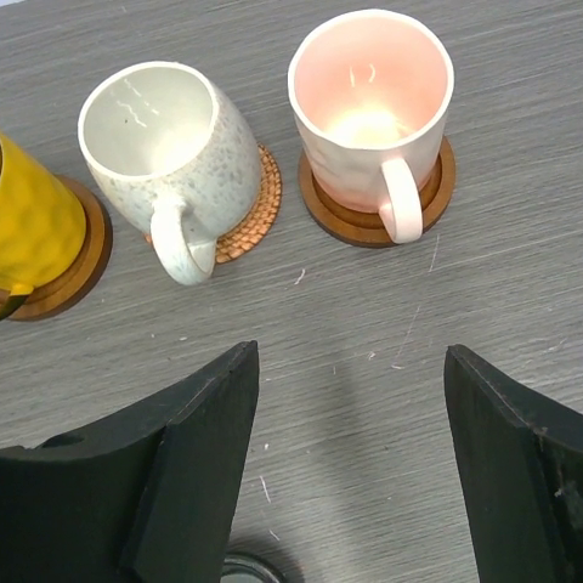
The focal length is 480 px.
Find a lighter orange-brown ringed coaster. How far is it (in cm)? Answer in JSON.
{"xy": [245, 236], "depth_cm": 32.9}
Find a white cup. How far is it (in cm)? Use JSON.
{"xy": [170, 151], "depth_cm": 30.4}
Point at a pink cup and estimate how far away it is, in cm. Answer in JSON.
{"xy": [369, 73], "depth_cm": 27.4}
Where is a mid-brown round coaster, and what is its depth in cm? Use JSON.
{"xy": [361, 230], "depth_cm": 31.8}
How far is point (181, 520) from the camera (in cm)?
8.7
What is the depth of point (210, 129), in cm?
25.0
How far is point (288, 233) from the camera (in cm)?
33.4
